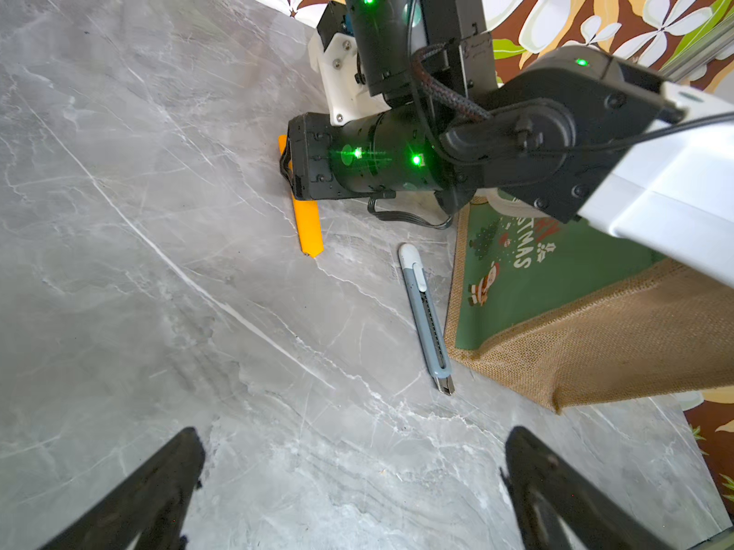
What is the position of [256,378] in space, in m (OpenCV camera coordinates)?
(-0.092, 0.080, 0.252)

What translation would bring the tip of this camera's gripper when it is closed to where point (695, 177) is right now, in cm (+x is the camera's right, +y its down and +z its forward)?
(14.2, -8.8, 4.0)

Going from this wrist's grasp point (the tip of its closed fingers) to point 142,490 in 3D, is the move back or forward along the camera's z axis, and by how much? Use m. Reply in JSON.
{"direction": "back", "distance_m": 0.028}

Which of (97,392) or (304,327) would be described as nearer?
(97,392)

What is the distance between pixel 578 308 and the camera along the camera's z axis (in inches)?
9.58

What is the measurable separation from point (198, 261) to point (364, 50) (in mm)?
203

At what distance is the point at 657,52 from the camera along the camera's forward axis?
626mm

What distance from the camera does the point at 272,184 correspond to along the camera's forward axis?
331 millimetres

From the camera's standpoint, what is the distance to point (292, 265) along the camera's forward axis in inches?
12.05

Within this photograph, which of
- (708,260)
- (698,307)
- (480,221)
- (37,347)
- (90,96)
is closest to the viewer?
(708,260)

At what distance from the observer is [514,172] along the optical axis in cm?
16.5

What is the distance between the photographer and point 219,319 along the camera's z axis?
25.4 centimetres

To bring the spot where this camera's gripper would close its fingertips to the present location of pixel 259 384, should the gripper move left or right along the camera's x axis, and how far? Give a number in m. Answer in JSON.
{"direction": "left", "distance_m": 0.084}

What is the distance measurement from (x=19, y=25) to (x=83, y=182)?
16.7cm

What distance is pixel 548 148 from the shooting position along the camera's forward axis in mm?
151

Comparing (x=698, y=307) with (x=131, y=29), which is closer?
(x=698, y=307)

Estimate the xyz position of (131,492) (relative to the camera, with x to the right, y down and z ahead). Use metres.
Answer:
(-0.053, 0.045, 0.066)

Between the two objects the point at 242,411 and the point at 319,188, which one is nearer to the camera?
the point at 242,411

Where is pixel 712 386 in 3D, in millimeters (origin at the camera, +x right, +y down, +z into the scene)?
(299, 90, 284)

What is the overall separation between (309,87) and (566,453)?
55.1cm

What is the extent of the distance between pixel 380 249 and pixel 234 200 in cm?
16.8

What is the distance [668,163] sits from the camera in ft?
0.45

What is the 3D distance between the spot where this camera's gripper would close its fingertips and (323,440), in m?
0.19

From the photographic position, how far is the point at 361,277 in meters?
0.34

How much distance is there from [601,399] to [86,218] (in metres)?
0.52

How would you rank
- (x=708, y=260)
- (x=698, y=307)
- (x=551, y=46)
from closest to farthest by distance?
(x=708, y=260) → (x=698, y=307) → (x=551, y=46)

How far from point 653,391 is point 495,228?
0.22 metres
